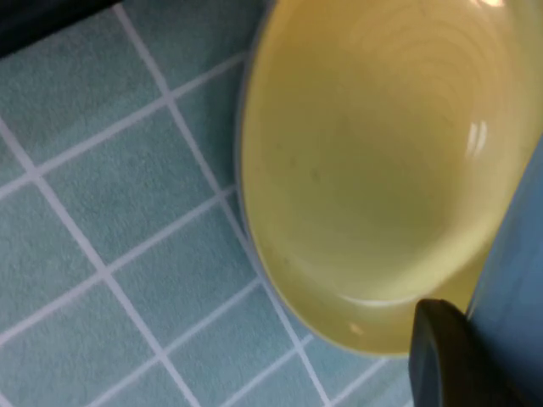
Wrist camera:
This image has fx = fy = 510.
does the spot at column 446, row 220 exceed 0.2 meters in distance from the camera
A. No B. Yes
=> B. Yes
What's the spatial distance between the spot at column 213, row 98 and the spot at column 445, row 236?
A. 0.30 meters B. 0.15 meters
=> B. 0.15 meters
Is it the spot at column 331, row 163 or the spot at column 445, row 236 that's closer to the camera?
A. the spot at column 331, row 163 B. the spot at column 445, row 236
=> A. the spot at column 331, row 163
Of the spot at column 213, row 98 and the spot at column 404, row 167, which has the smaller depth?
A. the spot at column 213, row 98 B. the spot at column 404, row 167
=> A. the spot at column 213, row 98
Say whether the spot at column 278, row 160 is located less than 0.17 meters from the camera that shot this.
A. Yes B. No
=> B. No
